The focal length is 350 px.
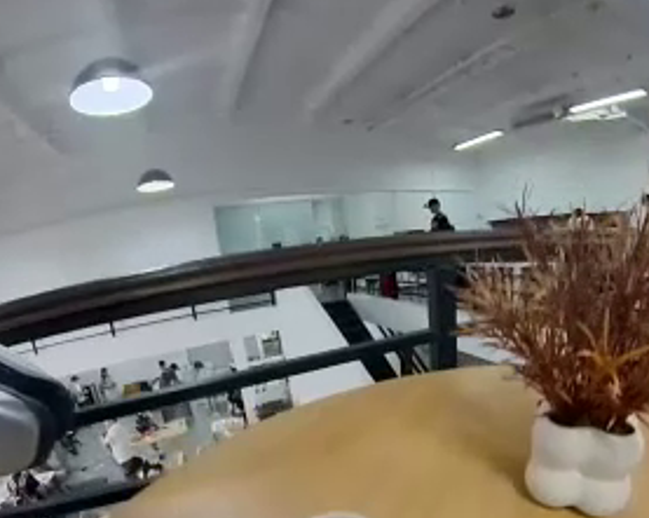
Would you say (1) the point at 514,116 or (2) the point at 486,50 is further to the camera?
(1) the point at 514,116

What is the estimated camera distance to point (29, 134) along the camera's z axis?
4.263 metres

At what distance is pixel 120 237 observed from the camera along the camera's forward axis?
5467 mm

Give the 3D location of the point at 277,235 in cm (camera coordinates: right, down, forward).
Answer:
(-80.3, -41.4, 624.5)

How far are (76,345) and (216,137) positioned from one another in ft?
13.900

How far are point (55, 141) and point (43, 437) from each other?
6.086 metres

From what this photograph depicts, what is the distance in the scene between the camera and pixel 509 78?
191.01 inches

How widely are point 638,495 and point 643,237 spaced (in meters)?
0.238

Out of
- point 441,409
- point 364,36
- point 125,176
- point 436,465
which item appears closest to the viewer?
point 436,465

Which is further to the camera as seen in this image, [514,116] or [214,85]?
[514,116]

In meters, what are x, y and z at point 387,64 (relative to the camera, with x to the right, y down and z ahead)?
(0.828, -2.656, 4.778)

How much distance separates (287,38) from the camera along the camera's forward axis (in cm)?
413.8

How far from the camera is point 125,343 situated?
541.8 centimetres

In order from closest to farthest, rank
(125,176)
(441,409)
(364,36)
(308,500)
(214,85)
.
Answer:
(308,500) < (441,409) < (364,36) < (214,85) < (125,176)

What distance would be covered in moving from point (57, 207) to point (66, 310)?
5.958 metres

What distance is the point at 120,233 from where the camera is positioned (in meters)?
5.462

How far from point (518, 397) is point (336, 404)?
26.9cm

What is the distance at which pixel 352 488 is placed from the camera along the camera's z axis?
0.944 ft

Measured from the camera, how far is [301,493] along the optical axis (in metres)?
0.288

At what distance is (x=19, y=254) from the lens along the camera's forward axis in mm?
4914

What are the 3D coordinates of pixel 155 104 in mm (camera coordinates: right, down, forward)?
(-2317, -2272, 4839)

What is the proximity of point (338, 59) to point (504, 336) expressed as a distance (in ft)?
16.927

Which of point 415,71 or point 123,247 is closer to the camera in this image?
point 415,71
